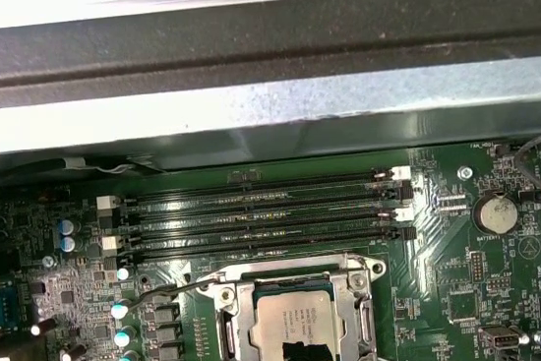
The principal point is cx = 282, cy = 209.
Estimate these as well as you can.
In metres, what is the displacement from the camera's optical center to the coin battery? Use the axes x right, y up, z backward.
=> (0.112, -0.001, -0.204)
